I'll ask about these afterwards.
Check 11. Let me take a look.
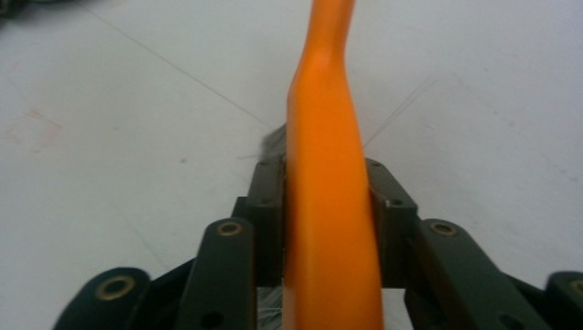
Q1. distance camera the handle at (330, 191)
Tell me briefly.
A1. Roughly 3.3 inches from the viewpoint.

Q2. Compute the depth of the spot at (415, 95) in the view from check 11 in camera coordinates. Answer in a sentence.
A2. The spot at (415, 95) in the view from check 11 sits about 6.6 inches away.

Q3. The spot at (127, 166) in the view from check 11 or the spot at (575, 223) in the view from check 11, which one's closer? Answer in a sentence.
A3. That would be the spot at (575, 223) in the view from check 11.

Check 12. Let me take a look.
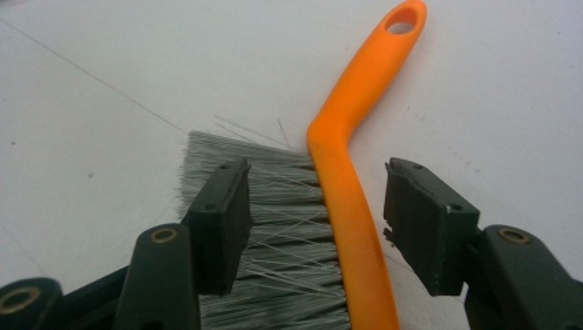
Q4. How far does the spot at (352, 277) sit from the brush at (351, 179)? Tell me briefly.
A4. approx 1.5 inches

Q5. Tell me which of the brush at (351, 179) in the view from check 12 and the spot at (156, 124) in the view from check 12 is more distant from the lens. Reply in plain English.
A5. The spot at (156, 124) in the view from check 12, I'd say.

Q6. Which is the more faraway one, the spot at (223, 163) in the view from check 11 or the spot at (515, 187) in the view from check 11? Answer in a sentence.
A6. The spot at (223, 163) in the view from check 11 is further.

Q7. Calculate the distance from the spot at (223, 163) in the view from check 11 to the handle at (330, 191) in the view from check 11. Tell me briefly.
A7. Estimated: 4.0 inches.

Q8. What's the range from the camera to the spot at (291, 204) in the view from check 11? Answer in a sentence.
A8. I'd estimate 3.4 inches.

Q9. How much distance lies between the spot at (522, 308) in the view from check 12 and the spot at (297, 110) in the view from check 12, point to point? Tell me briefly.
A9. Somewhere around 5.2 inches.

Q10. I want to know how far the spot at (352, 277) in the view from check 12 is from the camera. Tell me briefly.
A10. Looks like 3.8 inches.

